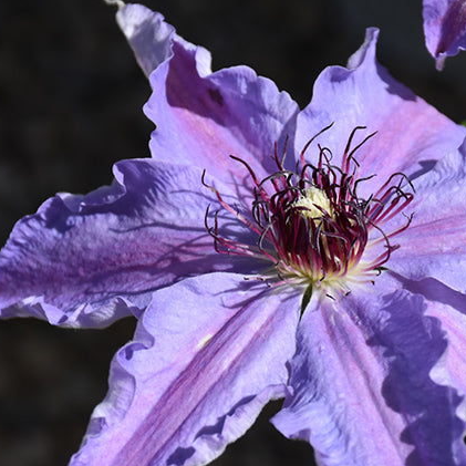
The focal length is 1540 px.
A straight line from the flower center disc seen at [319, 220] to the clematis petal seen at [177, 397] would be 52 mm long.
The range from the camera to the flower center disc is 317 mm.
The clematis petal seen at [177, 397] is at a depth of 290 mm.
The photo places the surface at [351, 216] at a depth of 319 mm.
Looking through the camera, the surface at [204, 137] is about 317 mm away.
